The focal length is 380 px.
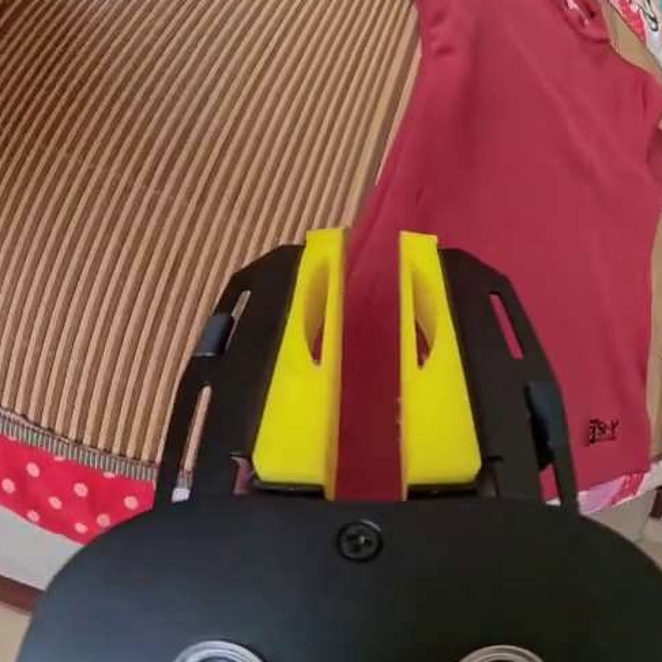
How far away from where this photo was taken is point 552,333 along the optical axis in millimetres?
380

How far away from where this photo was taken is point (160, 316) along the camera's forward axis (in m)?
0.236

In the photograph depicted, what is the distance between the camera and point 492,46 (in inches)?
11.91

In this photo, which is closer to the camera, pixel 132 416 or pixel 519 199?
pixel 132 416

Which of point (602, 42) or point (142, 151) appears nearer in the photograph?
point (142, 151)

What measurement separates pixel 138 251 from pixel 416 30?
311mm

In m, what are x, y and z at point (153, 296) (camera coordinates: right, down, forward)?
(-0.114, -0.018, 0.234)

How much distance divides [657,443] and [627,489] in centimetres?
15.5

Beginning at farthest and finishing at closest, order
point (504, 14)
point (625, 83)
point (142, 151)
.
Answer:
point (625, 83), point (504, 14), point (142, 151)

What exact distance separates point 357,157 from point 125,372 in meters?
0.225

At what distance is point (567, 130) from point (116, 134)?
1.563ft

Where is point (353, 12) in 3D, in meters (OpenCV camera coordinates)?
(0.012, -0.270, 0.253)

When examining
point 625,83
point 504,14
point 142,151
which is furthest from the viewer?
point 625,83

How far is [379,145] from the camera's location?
0.277 metres

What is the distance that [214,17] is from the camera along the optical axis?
0.708 ft

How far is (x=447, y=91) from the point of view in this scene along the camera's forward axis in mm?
279

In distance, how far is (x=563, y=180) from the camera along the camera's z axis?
1.194ft

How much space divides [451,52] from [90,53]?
0.306 meters

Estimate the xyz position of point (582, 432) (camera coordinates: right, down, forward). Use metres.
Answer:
(0.317, 0.148, 0.430)

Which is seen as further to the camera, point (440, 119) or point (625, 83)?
point (625, 83)

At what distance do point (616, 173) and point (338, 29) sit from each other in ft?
1.456

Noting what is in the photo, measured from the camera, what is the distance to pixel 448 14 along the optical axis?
0.271 m

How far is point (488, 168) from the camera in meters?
0.312
